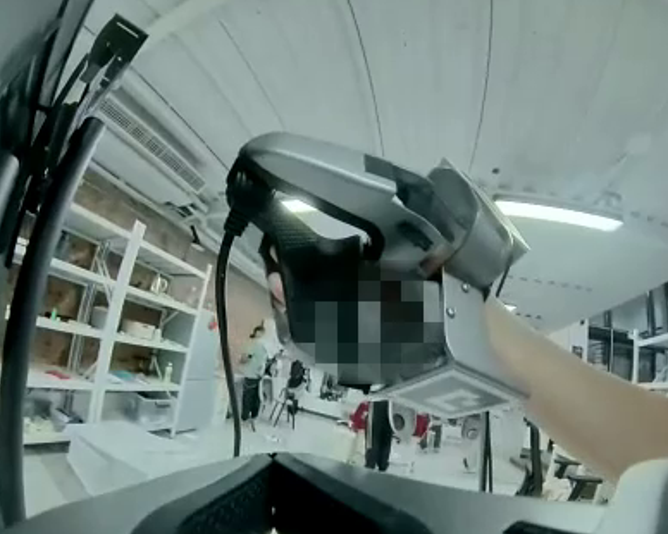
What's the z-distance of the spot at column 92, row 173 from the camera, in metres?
~1.87 meters
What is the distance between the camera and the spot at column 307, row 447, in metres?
~2.98 meters
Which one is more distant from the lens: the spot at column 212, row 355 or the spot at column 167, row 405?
The spot at column 212, row 355
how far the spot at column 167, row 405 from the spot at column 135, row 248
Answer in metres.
~1.57 meters
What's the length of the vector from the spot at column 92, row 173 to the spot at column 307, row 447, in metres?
~4.16 meters
